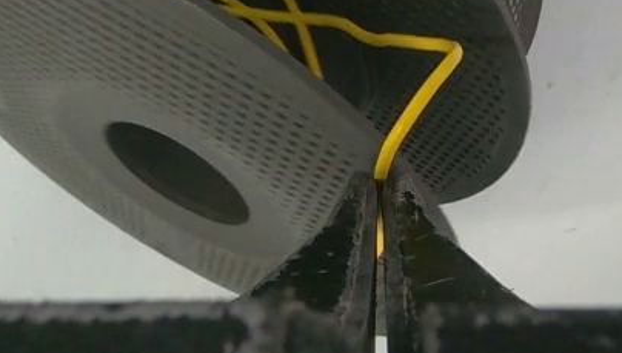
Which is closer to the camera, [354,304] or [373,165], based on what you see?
[354,304]

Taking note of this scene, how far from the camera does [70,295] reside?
411mm

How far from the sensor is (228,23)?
134mm

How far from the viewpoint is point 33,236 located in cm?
40.3

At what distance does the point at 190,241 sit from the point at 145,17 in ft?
0.420

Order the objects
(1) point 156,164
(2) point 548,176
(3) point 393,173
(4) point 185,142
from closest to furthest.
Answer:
1. (3) point 393,173
2. (4) point 185,142
3. (1) point 156,164
4. (2) point 548,176

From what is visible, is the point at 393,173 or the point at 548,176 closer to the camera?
the point at 393,173

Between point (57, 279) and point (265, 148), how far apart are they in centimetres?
28.1

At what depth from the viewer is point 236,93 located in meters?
0.155

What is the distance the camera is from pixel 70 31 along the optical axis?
16.6 cm

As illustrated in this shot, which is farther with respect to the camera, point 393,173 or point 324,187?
point 324,187

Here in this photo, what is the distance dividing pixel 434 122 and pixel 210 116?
8.6 cm

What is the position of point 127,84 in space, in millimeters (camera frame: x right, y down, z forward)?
(-47, -24, 175)

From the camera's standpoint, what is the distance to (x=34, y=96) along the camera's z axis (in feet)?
0.689

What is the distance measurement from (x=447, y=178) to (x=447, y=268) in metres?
0.158

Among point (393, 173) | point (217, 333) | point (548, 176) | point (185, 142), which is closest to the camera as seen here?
point (217, 333)

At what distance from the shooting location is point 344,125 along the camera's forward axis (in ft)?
0.480

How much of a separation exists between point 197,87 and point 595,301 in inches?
15.95

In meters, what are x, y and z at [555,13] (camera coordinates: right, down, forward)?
(0.169, -0.112, 0.434)

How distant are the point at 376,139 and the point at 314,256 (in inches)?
2.23

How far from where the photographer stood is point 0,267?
0.403 metres

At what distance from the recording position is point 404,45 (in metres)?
0.196

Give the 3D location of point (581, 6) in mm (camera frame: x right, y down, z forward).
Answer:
(189, -118, 437)
